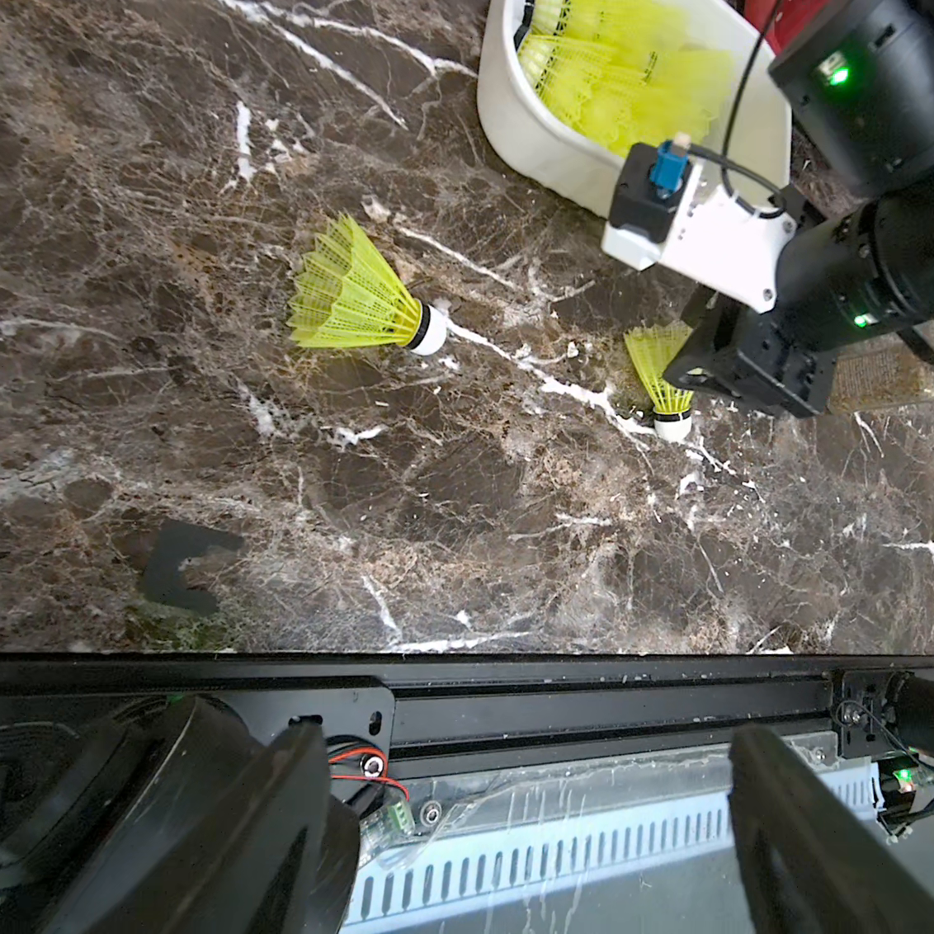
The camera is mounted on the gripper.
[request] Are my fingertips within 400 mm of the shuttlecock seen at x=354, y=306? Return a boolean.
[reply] true
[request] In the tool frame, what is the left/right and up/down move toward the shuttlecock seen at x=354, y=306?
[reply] Go 8.0 cm to the left and 2.2 cm up.
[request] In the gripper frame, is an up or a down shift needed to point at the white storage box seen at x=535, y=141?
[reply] Move up.
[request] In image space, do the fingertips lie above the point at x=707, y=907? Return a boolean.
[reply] True.
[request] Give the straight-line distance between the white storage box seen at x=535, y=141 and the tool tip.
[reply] 32.0 cm from the fingertips.
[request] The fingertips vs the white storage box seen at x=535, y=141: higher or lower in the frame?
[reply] In the frame, the fingertips appear lower than the white storage box seen at x=535, y=141.
